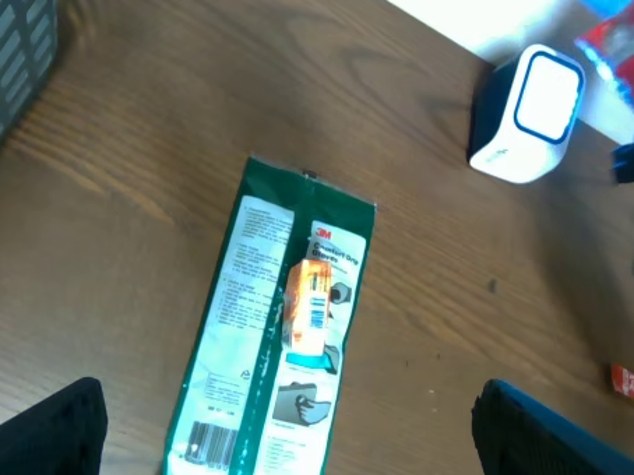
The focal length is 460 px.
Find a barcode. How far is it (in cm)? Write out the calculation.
Location: (210, 444)
Opposite edges: (188, 440), (232, 451)
Span in pixels = sqrt((232 - 188)^2 + (451 - 440)^2) = 45 px
Physical span: about 3.5 cm
Depth = focal length * physical span / span in pixels = 460 * 3.5 / 45 = 35.8 cm
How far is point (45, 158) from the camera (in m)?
0.372
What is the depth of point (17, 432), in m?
0.069
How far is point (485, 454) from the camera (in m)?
0.092
